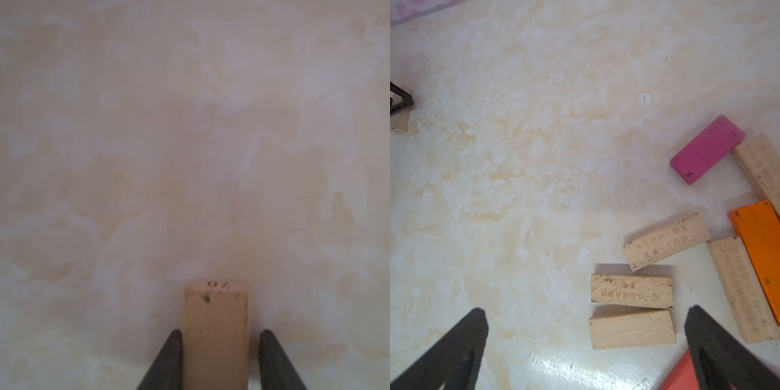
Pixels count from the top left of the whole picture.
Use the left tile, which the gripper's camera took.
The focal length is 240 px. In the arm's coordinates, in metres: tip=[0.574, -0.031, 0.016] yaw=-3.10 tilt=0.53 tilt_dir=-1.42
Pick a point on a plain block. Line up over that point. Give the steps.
Plain block: pixel (216, 327)
Spot straight below the gripper: (222, 341)
Gap right in the picture ≈ -0.001 m
Gap up in the picture ≈ 0.012 m
Picture right, in the arm's axes = (cos(yaw), sin(yaw)) = (cos(-3.10), sin(-3.10)) = (-0.999, -0.042)
Picture up, in the arm's axes = (-sin(yaw), cos(yaw)) = (0.042, -0.999)
Move = gap right * picture right + gap up * picture up = -0.001 * (-0.999, -0.042) + 0.012 * (0.042, -0.999) = (0.002, -0.012) m
New position = tip + move = (0.574, -0.031) + (0.002, -0.012) = (0.576, -0.043) m
Distance to move = sqrt(0.002^2 + (-0.012)^2) = 0.012 m
Lined up already (within 0.02 m)? 0.012 < 0.02, so yes
